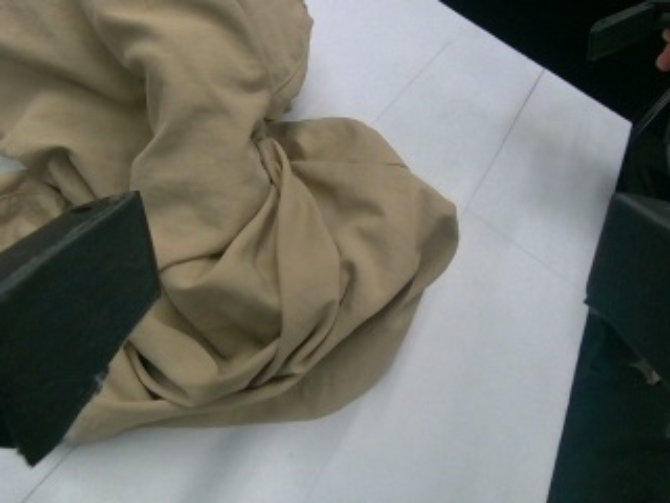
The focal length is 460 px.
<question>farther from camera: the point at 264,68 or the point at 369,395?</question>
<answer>point at 369,395</answer>
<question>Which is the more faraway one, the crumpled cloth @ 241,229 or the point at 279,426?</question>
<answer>point at 279,426</answer>
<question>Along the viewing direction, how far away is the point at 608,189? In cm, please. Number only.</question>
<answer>39.4</answer>
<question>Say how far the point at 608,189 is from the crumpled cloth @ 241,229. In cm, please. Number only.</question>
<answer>35.3</answer>
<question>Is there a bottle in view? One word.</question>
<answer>No</answer>
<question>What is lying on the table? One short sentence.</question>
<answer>A rumpled tan piece of fabric is lying on the white table.</answer>
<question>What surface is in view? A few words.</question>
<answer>A white tabletop</answer>
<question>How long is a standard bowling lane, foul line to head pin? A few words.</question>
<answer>60 feet (about 18.3 metres)</answer>
